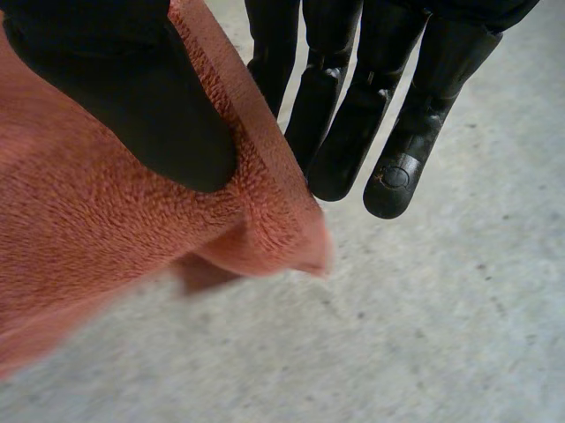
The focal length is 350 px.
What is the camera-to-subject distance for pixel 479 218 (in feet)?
2.234

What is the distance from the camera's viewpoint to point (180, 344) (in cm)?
51.6

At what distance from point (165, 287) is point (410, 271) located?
1.376ft

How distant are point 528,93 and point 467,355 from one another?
0.623 metres

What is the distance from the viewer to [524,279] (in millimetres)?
657

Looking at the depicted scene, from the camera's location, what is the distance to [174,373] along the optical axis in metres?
0.503

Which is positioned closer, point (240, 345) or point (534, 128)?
point (240, 345)

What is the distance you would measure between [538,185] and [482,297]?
0.296 meters

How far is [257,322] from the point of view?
546mm

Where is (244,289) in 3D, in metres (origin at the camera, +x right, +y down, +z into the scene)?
(-0.056, 0.130, 0.558)

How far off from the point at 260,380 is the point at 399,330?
0.244 metres

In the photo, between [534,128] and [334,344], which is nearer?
[334,344]

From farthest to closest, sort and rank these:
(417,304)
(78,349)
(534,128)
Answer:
(534,128), (417,304), (78,349)

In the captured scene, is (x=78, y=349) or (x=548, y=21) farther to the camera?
(x=548, y=21)

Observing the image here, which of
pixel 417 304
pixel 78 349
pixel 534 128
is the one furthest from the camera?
pixel 534 128

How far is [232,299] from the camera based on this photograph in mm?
550

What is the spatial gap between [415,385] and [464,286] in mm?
199

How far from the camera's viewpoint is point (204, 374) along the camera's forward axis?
0.510 m

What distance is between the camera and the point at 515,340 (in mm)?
616

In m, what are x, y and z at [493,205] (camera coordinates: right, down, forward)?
(0.430, -0.006, 0.695)

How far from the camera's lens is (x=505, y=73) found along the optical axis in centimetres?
81.5

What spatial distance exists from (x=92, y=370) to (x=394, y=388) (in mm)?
456

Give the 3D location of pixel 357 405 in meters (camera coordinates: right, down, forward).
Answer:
(0.120, 0.307, 0.535)
